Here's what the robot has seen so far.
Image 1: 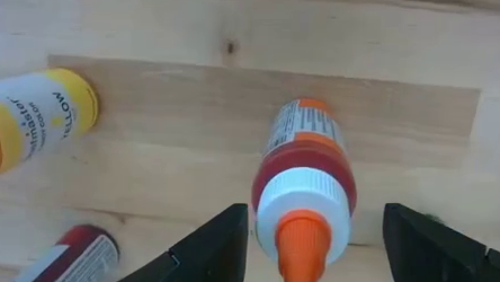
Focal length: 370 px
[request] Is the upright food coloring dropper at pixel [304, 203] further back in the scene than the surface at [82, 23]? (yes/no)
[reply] No.
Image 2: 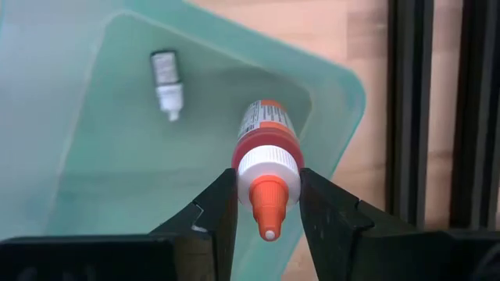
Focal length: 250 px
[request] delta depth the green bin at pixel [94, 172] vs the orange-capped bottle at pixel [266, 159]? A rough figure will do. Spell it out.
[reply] Eleven centimetres.
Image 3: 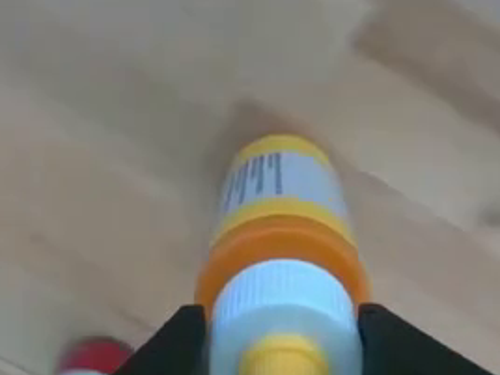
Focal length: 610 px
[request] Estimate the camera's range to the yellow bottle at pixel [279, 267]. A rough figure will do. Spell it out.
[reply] Ten centimetres.
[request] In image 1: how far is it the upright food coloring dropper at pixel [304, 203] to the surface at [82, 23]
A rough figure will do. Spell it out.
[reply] Fifteen centimetres.
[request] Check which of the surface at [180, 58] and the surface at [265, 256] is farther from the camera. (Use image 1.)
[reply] The surface at [265, 256].
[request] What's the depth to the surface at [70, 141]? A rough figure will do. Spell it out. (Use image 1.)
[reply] Twenty-one centimetres.
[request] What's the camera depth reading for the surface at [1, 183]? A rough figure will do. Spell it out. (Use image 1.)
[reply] Twenty-three centimetres.
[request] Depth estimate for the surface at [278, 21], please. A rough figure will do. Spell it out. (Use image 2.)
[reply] Nineteen centimetres.
